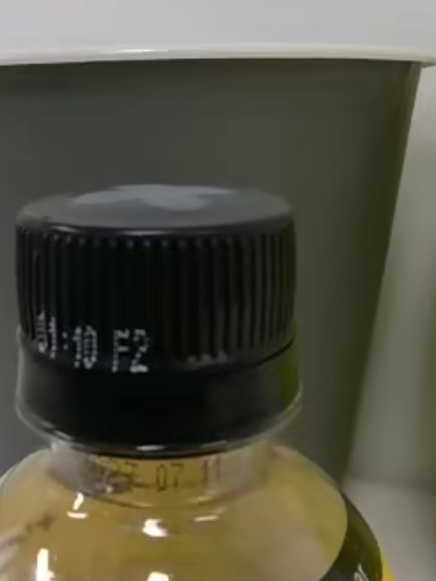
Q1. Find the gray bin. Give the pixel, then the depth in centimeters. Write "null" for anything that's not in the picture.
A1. column 156, row 126, 19 cm

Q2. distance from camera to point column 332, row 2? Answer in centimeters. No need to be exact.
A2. Approx. 34 cm.

